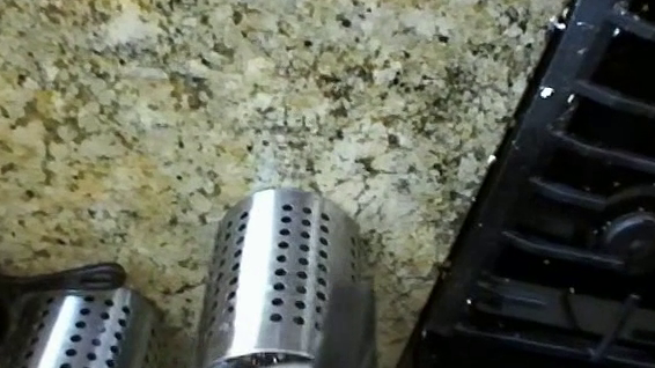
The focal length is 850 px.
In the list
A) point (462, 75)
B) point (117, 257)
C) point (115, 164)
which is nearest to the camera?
point (462, 75)

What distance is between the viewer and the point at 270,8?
60.5 cm

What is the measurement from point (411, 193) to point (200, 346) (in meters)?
0.207

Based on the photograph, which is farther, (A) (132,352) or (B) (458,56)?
(A) (132,352)

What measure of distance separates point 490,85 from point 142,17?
24.8cm

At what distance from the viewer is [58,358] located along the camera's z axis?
67.6cm

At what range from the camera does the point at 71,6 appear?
2.003ft

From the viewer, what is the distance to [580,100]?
61.6cm

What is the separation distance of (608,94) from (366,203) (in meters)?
0.213

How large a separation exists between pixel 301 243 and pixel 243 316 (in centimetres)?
7.9

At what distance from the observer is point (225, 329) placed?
586 mm

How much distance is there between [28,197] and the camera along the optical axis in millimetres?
705

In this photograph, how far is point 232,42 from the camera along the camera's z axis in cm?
62.0

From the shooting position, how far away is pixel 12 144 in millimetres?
677

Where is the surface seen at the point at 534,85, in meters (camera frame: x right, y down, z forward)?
(0.154, -0.074, 0.626)

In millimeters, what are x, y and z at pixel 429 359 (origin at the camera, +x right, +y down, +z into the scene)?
(93, 159, 756)

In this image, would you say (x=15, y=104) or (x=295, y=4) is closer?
(x=295, y=4)

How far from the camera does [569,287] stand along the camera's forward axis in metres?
0.739

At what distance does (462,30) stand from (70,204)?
0.338 m

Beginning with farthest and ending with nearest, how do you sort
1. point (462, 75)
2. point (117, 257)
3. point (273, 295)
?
point (117, 257) → point (462, 75) → point (273, 295)

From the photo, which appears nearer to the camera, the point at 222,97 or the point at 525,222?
the point at 222,97

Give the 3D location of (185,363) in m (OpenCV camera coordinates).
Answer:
(-0.131, 0.169, 0.810)

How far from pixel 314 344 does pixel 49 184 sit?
268mm
